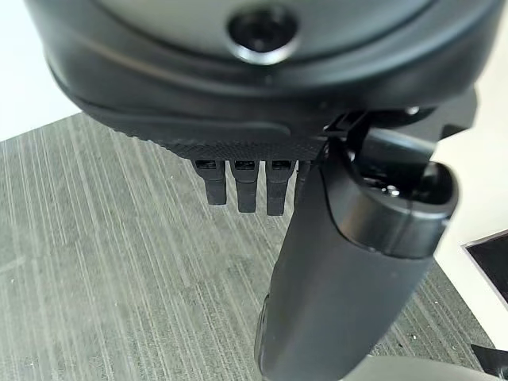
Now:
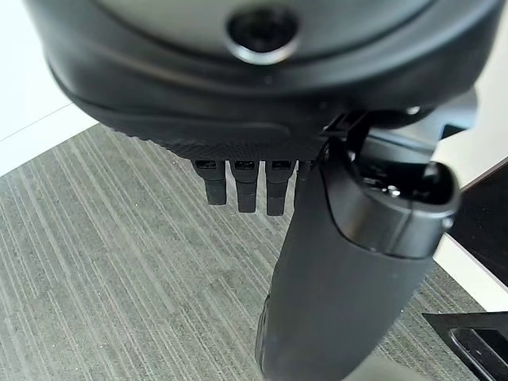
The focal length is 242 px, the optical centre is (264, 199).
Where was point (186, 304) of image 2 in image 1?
[202, 282]
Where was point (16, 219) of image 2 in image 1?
[57, 167]
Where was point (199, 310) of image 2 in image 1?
[213, 291]
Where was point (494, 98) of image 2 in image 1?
out of view
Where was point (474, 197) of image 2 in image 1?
out of view
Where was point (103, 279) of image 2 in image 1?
[129, 241]
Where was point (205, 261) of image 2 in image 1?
[227, 245]
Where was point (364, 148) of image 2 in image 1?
on the gripper
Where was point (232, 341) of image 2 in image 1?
[238, 328]
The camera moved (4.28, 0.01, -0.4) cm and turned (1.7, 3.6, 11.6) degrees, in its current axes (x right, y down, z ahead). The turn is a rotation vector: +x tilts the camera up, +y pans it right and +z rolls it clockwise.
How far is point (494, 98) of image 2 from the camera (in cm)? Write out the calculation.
In image 1: out of view, so can't triangulate
Depth by eye: about 32.2 cm
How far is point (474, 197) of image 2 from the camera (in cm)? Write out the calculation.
In image 1: out of view, so can't triangulate
Depth by eye: about 41.7 cm
